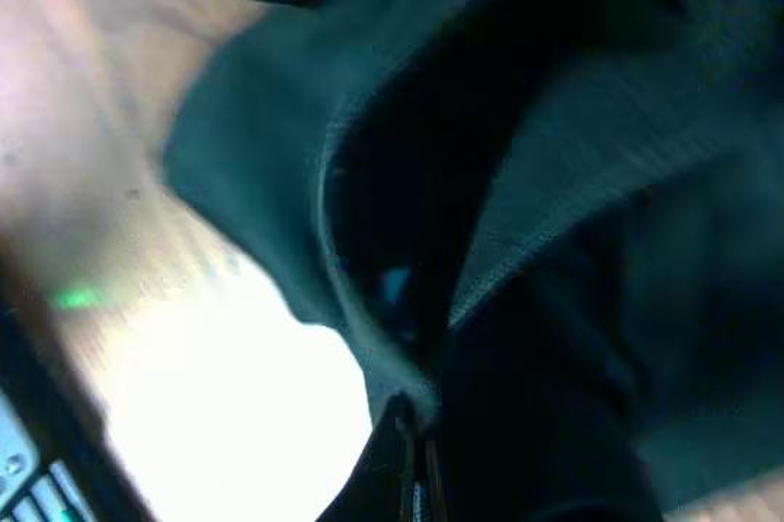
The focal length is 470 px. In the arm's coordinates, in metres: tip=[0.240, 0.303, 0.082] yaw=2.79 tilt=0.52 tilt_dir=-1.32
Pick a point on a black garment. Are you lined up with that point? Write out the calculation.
Black garment: at (453, 153)
Where the gripper would land: (488, 347)
Gap right in the picture ≈ -0.014 m
Gap up in the picture ≈ 0.075 m
Picture right, in the arm's axes = (cos(yaw), sin(yaw)) = (cos(2.79), sin(2.79)) = (-0.939, 0.344)
Picture up, in the arm's axes = (-sin(yaw), cos(yaw)) = (-0.344, -0.939)
Move = gap right × picture right + gap up × picture up = -0.014 × (-0.939, 0.344) + 0.075 × (-0.344, -0.939) = (-0.013, -0.075) m
New position = tip + move = (0.240, 0.303) + (-0.013, -0.075) = (0.227, 0.228) m
Length of the move = √((-0.013)² + (-0.075)²) = 0.076 m
Lined up (within 0.02 m)? 0.076 ≥ 0.02, so no
